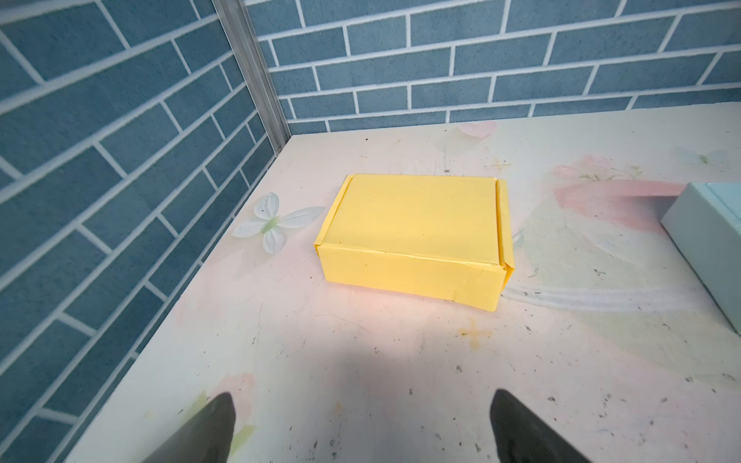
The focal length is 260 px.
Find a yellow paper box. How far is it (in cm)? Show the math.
Location: (415, 234)
Edges: (327, 214), (512, 248)
Apparent size = √((512 - 327)² + (248 - 214)²) = 188 px
Real size ≈ 15.7 cm
Depth = focal length × real size / apparent size = 260 × 15.7 / 188 = 21.7 cm
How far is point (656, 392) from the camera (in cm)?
16.0
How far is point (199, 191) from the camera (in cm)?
36.6
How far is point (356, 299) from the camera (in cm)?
23.8
